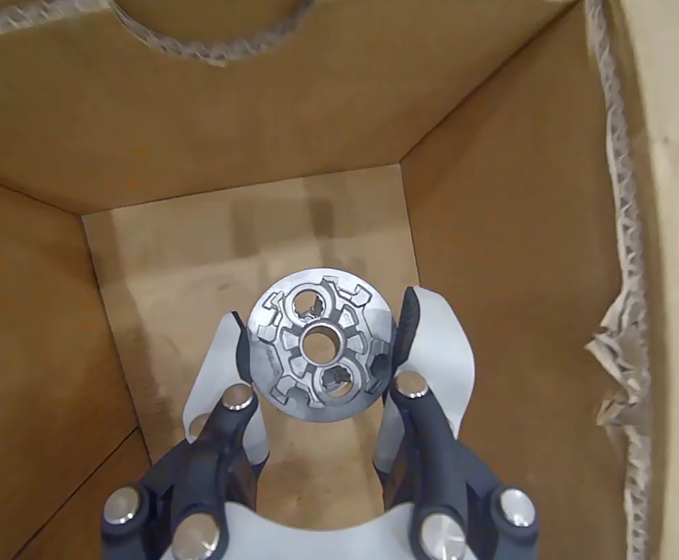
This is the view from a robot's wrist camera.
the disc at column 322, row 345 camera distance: 0.114 metres
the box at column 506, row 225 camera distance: 0.153 metres
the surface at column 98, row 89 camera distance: 0.100 metres
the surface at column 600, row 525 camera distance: 0.123 metres
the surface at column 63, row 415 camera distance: 0.144 metres
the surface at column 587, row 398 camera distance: 0.124 metres
